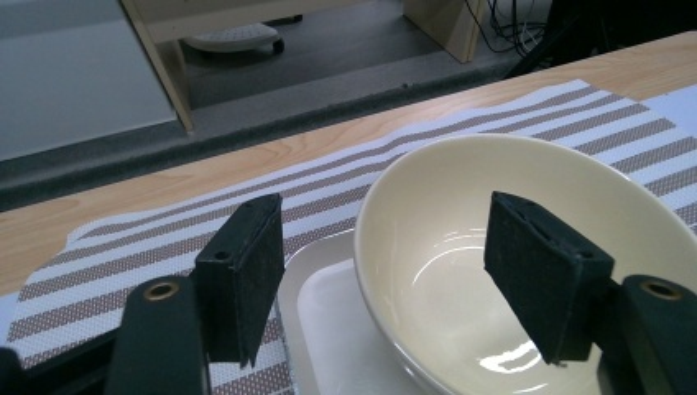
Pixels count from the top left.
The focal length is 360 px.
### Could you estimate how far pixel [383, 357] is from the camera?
16.6 centimeters.

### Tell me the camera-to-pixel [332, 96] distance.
138.2 centimeters.

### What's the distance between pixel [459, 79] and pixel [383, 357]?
144.1 centimeters.

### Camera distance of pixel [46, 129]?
110.6 centimeters.

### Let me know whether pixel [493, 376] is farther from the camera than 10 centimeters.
Yes.

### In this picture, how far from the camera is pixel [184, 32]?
107.7 centimeters.

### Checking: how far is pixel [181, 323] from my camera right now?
5.7 centimeters.

